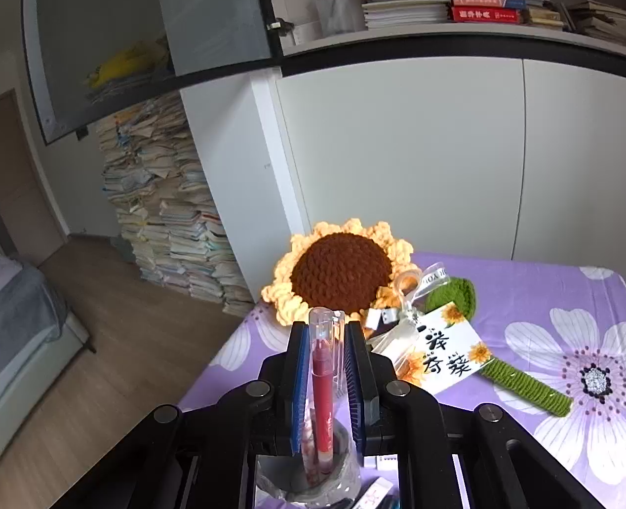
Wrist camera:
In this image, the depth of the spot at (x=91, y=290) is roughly 165.1 cm.
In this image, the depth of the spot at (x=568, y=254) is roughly 53.0 cm.
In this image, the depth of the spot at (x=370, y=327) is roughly 32.7 cm.
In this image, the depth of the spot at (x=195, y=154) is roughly 86.0 cm.
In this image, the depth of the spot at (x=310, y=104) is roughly 61.1 cm.
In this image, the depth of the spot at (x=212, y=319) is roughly 123.7 cm.
